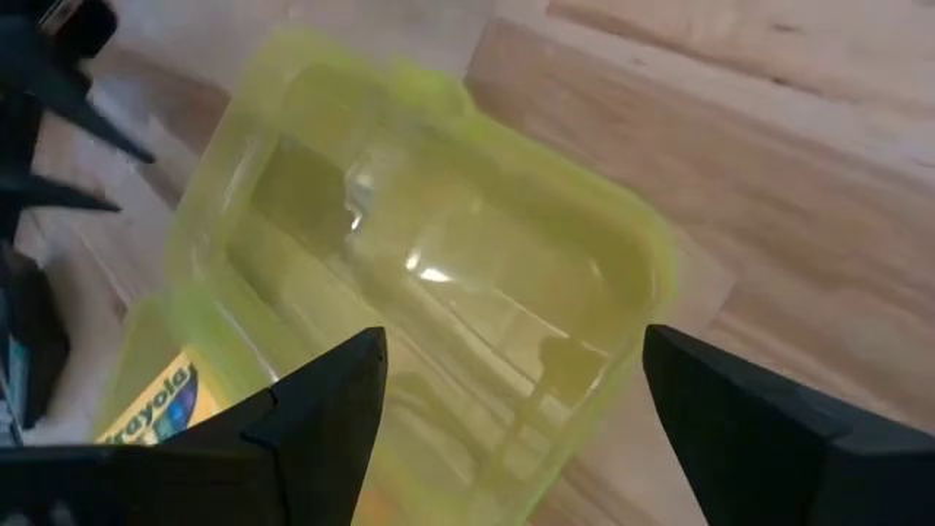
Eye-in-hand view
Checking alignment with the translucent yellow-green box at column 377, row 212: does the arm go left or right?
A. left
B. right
A
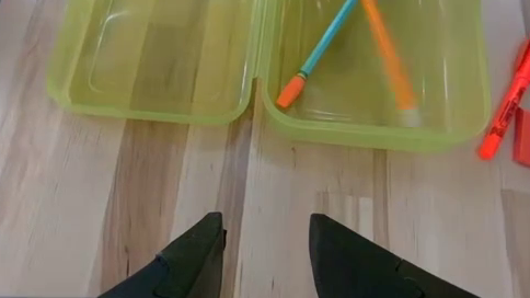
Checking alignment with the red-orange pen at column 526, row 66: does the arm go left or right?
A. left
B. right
B
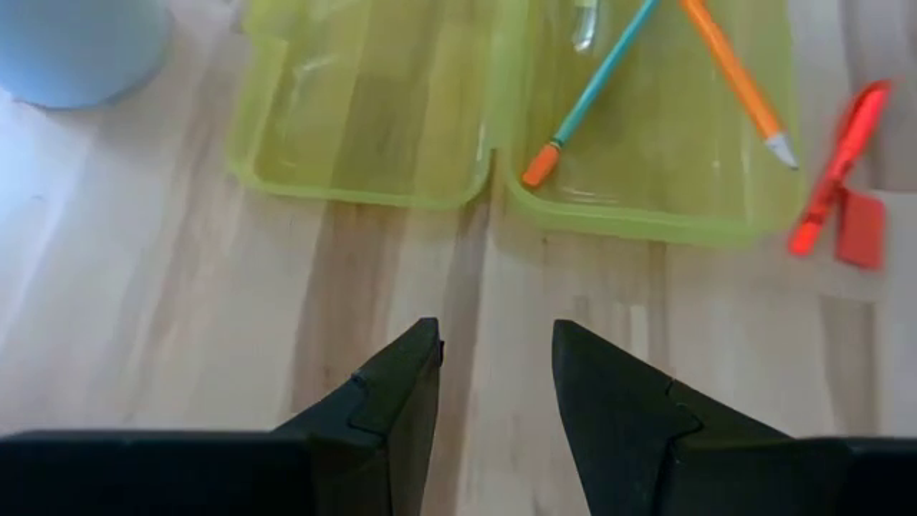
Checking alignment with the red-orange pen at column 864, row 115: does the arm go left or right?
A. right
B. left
A
